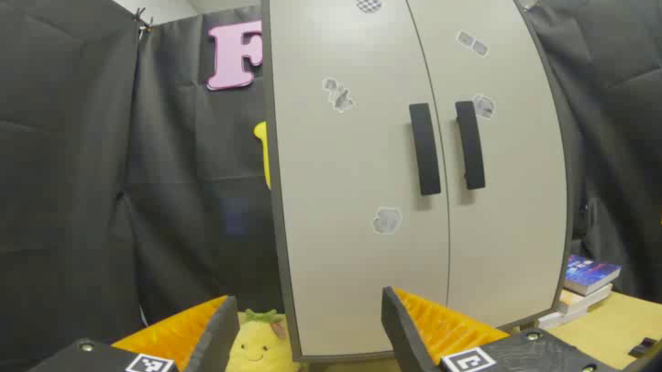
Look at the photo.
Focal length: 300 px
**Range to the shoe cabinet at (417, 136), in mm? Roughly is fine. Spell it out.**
four hundred thirteen millimetres

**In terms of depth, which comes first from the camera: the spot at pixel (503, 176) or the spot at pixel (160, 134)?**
the spot at pixel (503, 176)

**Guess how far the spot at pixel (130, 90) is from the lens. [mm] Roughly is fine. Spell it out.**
nine hundred thirty-seven millimetres

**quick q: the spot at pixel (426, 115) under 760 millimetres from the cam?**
yes

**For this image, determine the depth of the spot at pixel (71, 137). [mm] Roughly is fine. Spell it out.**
six hundred fifty millimetres

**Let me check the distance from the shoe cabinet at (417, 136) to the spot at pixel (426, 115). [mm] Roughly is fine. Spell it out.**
thirty-nine millimetres

